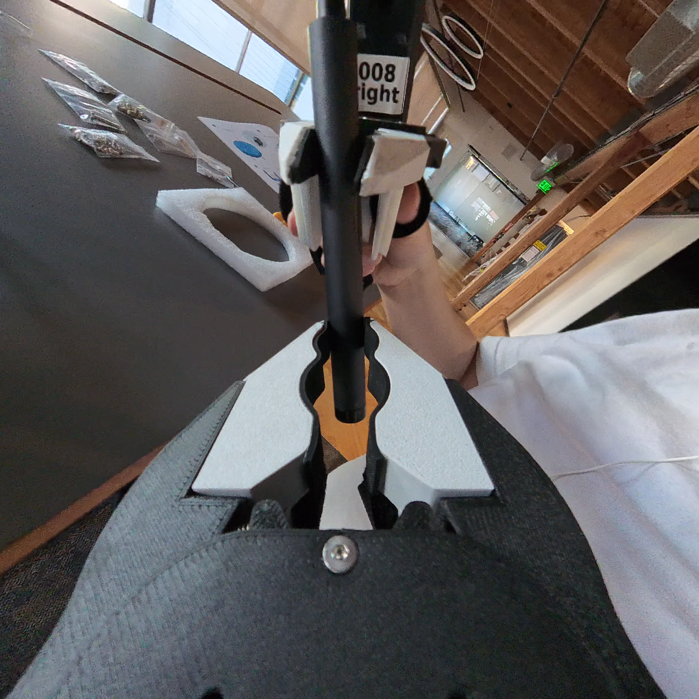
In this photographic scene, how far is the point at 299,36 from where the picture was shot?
3919 mm

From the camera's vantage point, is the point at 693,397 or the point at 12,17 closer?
the point at 693,397

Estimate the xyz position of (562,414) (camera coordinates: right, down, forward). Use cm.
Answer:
(17.3, 5.3, 23.8)

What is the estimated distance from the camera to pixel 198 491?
64mm

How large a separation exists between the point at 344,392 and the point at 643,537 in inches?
7.24

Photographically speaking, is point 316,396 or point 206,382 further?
point 206,382

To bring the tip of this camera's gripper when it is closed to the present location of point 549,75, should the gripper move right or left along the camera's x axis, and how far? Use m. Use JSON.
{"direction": "right", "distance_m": 3.044}

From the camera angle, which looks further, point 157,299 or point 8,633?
point 157,299

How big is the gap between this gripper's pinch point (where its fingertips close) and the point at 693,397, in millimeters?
230

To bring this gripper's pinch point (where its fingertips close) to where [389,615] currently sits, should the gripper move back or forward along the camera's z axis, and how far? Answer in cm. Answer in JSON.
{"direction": "back", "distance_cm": 10.9}

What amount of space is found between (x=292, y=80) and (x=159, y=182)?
6.011 metres

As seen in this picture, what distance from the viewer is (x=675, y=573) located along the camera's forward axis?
145 millimetres

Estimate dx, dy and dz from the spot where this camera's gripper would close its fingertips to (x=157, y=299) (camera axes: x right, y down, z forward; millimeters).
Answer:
(-126, -19, 41)

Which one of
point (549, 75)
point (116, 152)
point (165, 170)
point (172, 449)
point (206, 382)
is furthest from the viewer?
point (549, 75)

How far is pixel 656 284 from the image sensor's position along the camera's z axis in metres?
3.906

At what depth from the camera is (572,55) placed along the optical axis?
4198 millimetres

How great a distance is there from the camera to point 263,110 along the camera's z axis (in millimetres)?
703

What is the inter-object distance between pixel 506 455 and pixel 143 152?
385mm

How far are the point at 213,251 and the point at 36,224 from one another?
0.105 m

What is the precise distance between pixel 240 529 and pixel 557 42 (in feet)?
22.300

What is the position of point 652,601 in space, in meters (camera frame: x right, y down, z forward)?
(0.148, 0.123, 0.143)

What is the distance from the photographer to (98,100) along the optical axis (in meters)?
0.294

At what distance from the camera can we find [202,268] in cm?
23.7

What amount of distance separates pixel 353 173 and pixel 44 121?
30.2 cm

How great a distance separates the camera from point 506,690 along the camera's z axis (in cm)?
3.7

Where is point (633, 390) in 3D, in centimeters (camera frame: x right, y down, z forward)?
(21.0, 3.1, 21.7)

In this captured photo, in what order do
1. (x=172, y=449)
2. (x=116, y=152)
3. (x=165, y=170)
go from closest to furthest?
(x=172, y=449) → (x=116, y=152) → (x=165, y=170)
